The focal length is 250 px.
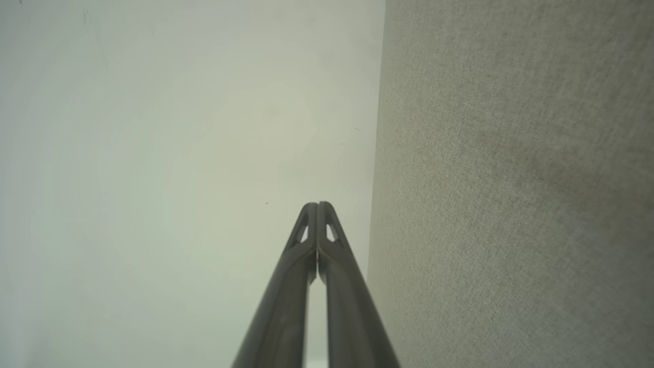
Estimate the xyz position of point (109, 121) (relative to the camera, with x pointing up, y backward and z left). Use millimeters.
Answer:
(131, -391, 353)

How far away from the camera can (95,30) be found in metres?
0.35

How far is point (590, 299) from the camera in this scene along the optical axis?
112 mm

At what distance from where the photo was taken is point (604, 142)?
0.336 feet

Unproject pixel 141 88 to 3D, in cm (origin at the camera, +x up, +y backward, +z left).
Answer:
(17.7, -37.5, 28.7)

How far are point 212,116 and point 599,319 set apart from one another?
18.54 inches

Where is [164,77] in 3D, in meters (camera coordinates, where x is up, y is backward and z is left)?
(0.192, -0.375, 0.251)

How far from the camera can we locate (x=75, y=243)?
1.558 feet

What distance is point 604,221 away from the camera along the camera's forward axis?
0.10 meters

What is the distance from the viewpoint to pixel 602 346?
0.352ft

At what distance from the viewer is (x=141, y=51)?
0.36m

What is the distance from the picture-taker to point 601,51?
9.9cm

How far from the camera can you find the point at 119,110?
1.259 ft
